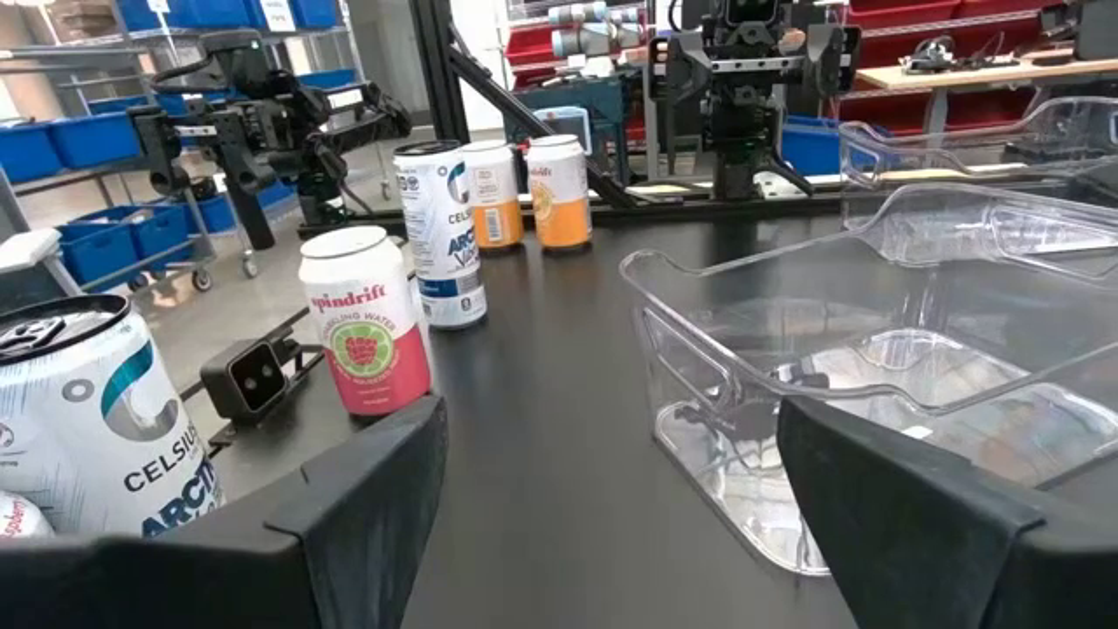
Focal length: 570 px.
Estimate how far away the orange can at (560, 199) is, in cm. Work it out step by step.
Physical span ≈ 12.4 cm
Endpoints: (552, 137), (568, 248)
Span in pixels = √((568 - 552)² + (248 - 137)²) = 112 px
Distance from the camera = focal length × physical span / span in pixels = 570 × 12.4 / 112 = 63.1 cm
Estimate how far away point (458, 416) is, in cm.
39.3
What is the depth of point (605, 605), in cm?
25.0
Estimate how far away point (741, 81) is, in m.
0.52
